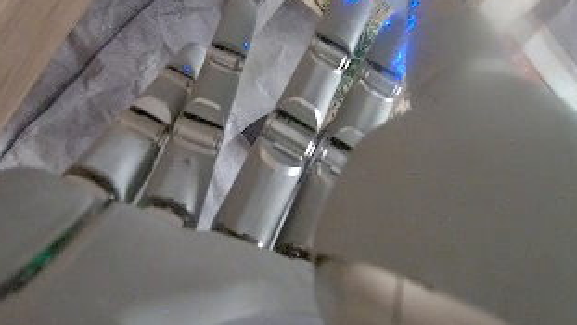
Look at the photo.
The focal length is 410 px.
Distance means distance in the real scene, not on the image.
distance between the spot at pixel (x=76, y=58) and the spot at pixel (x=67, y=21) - 5cm.
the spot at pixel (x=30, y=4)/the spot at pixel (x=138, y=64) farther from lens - The spot at pixel (x=138, y=64).
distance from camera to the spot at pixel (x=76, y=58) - 45cm.
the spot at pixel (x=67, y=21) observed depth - 42cm.
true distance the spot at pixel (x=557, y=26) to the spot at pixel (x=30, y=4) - 60cm.
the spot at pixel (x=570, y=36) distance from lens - 54cm.
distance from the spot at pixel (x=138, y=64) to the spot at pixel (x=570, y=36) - 55cm.
